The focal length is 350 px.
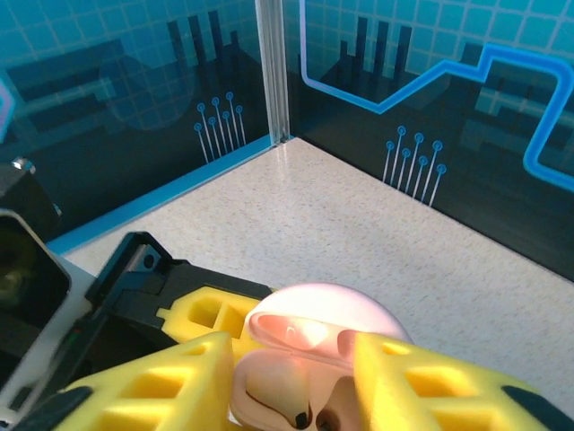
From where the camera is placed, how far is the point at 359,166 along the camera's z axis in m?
0.771

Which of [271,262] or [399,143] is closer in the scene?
[271,262]

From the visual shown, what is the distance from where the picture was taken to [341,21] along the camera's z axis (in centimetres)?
63.1

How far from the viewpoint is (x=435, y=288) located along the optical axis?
1.764 ft

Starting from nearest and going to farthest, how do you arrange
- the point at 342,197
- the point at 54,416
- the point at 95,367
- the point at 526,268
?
1. the point at 54,416
2. the point at 95,367
3. the point at 526,268
4. the point at 342,197

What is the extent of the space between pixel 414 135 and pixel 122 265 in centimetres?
59.3

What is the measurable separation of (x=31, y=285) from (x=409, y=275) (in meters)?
0.538

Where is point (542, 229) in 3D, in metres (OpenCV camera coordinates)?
(0.388, 0.016, 0.531)

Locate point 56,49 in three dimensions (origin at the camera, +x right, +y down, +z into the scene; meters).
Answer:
(-0.360, -0.262, 0.539)

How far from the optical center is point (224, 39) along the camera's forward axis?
0.709 metres

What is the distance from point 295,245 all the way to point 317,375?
0.521m

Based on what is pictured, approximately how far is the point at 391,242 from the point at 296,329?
1.785 ft

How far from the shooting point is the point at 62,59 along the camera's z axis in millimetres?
550

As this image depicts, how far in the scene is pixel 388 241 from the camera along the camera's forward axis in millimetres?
614

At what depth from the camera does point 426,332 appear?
48.7 cm

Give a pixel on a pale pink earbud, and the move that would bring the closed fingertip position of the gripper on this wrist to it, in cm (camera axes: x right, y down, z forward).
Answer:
[273,391], offset (-0.5, 1.2, 0.2)

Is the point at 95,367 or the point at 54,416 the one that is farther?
the point at 95,367

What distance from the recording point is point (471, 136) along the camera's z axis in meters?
0.547
